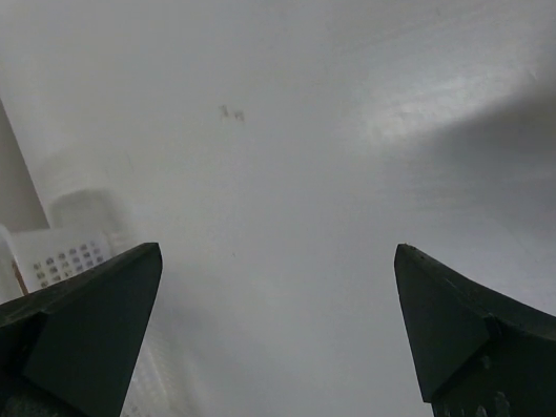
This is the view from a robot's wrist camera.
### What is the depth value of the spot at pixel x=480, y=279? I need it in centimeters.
19.1 cm

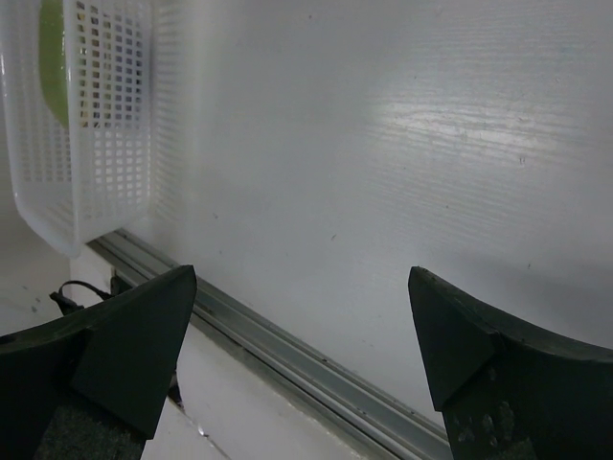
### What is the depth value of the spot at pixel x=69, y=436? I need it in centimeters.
7.6 cm

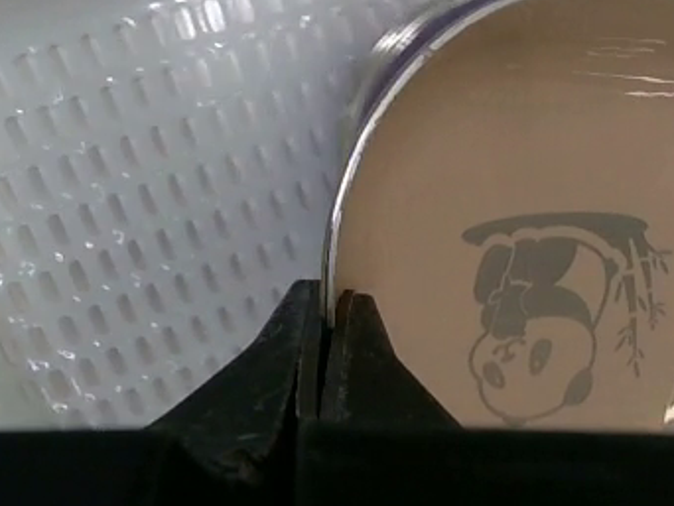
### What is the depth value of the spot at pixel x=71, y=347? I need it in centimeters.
25.1 cm

